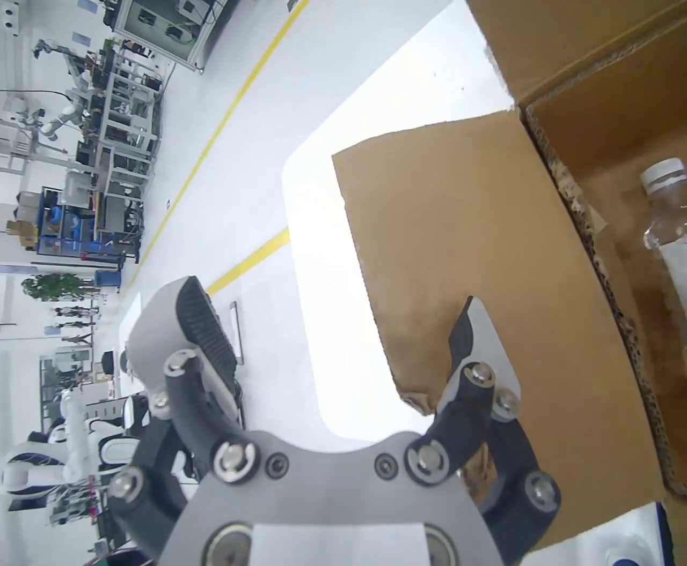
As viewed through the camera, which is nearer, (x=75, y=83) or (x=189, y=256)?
(x=189, y=256)

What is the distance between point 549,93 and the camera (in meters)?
0.14

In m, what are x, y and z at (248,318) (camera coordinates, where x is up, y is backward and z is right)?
(-0.245, -1.843, -0.623)

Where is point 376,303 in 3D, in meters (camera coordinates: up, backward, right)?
(-0.010, -0.133, 0.022)

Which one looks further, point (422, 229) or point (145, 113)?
point (145, 113)

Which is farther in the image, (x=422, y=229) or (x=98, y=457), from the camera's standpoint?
(x=98, y=457)

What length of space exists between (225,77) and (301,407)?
2.78m

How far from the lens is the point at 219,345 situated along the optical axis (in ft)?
0.33

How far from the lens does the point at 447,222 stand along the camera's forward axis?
136 millimetres

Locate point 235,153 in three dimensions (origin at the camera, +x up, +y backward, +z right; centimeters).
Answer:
(105.7, -203.4, -80.7)

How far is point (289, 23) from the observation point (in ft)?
5.19

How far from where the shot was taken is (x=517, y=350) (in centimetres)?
12.4

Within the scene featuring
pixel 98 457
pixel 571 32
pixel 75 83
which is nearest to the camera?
pixel 571 32

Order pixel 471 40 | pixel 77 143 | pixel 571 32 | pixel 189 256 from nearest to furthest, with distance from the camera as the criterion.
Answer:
pixel 571 32, pixel 471 40, pixel 189 256, pixel 77 143

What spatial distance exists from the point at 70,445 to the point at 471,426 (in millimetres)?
1861

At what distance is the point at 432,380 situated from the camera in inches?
4.78

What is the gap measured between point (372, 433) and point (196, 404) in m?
0.41

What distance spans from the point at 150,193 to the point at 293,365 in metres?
4.18

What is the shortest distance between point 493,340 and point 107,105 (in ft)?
17.21

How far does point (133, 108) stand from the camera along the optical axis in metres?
3.59

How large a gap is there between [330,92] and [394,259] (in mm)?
1561

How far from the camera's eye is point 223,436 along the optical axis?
0.06 metres

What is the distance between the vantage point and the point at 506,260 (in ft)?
0.43
